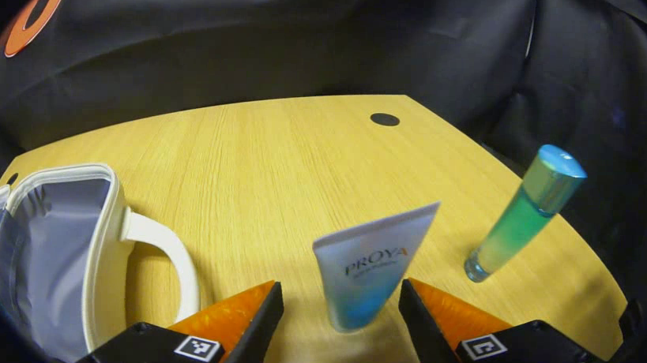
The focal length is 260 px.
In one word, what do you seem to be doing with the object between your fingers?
Grasping
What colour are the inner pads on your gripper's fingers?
Orange
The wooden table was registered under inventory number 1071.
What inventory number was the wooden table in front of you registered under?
The wooden table was registered under inventory number 1071.
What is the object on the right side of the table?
It is a slim green bottle with a shiny cap.
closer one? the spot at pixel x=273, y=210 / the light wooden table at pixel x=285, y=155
the spot at pixel x=273, y=210
